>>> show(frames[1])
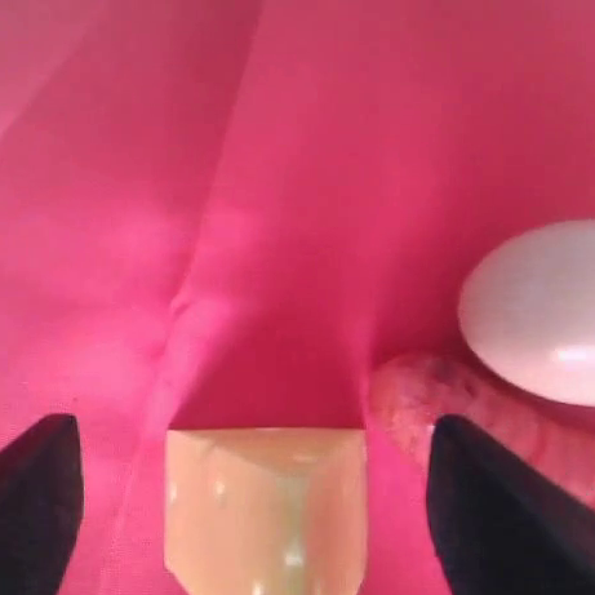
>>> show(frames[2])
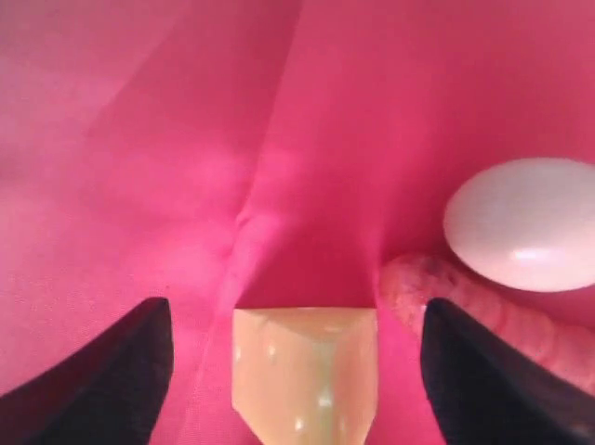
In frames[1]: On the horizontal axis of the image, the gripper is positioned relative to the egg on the left.
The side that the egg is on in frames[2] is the right.
